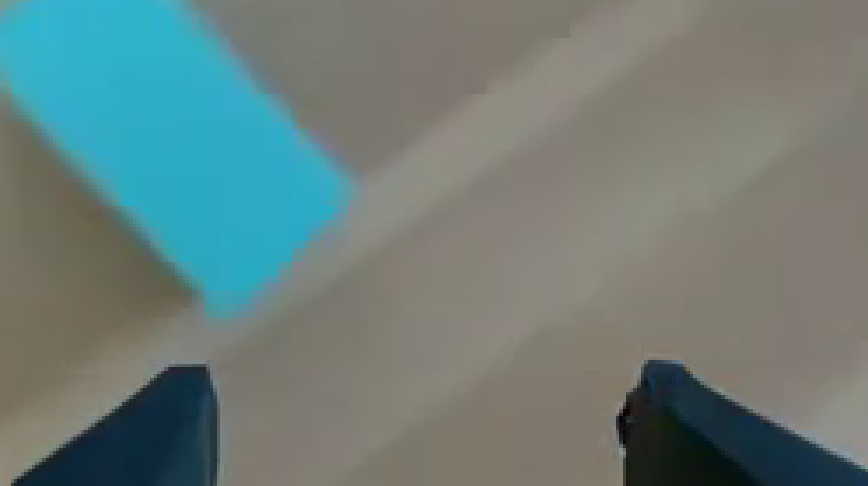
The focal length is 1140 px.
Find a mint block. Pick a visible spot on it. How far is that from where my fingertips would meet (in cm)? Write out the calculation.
Where the fingertips would meet: pixel (405, 431), depth ~ 11.0 cm
Mint block: pixel (159, 117), depth ~ 18.8 cm
Forward = object depth - fingertip depth = 18.8 - 11.0 = 7.8 cm
Right of the fingertips ~ -3.3 cm
Down from the fingertips ~ -3.8 cm
Straight-line distance = sqrt(forward**2 + right**2 + down**2) = sqrt(7.8**2 + (-3.3)**2 + (-3.8)**2) = 9.3 cm
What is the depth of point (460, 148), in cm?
22.7
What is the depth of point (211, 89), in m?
0.189
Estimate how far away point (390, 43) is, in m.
0.224
